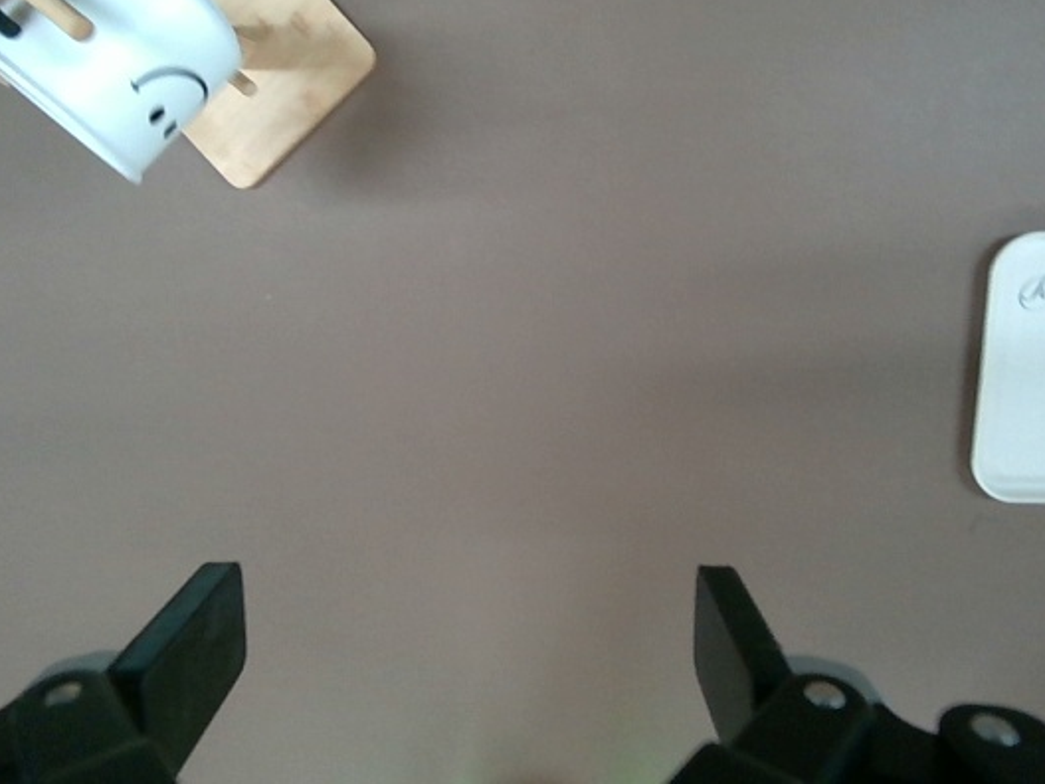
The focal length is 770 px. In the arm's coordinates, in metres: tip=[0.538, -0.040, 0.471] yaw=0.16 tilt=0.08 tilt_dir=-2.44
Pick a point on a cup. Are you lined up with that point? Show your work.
Cup: at (123, 90)
Spot straight below the gripper: (545, 318)
Error right in the picture ≈ -0.178 m
Error up in the picture ≈ 0.144 m
Picture right, in the arm's axes = (cos(yaw), sin(yaw)) = (cos(0.16), sin(0.16)) = (0.987, 0.159)
Picture up, in the arm's axes = (-sin(yaw), cos(yaw)) = (-0.159, 0.987)
Move = error right × picture right + error up × picture up = -0.178 × (0.987, 0.159) + 0.144 × (-0.159, 0.987) = (-0.199, 0.114) m
Target = tip + move = (0.538, -0.040) + (-0.199, 0.114) = (0.339, 0.074) m
Length of the move = √((-0.199)² + 0.114²) = 0.229 m
Lined up (within 0.02 m)? 0.229 ≥ 0.02, so no
